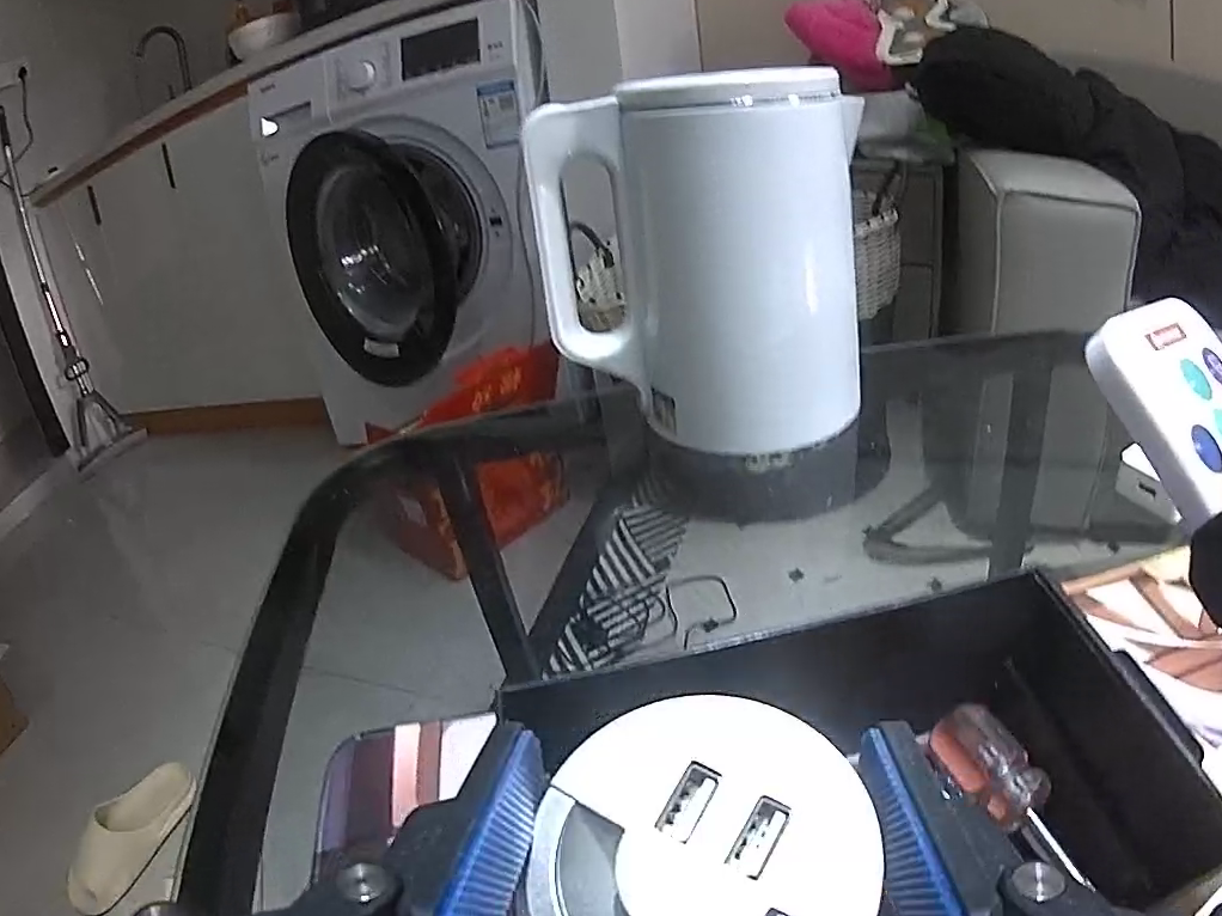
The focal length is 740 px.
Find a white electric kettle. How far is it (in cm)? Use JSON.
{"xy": [740, 280], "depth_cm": 38.5}
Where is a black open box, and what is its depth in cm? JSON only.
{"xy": [1123, 710], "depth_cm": 18.1}
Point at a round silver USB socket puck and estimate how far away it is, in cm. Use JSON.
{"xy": [707, 872], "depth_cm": 10.3}
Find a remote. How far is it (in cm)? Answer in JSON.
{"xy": [1201, 423], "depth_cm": 9.2}
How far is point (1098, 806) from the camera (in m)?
0.20
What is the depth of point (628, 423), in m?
0.49
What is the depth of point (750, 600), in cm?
33.8
